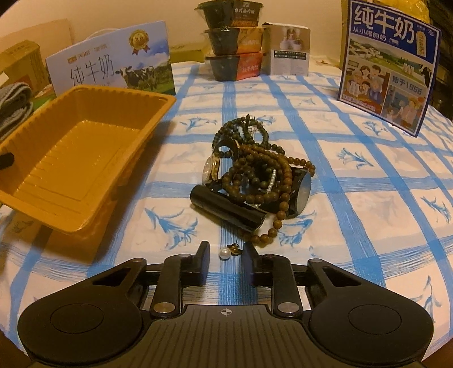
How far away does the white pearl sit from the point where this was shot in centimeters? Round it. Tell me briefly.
Roughly 16 centimeters.

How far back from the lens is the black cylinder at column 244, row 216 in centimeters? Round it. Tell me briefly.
The camera is 17 centimeters from the black cylinder at column 244, row 216.

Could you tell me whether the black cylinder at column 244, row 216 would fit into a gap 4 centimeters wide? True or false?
True.

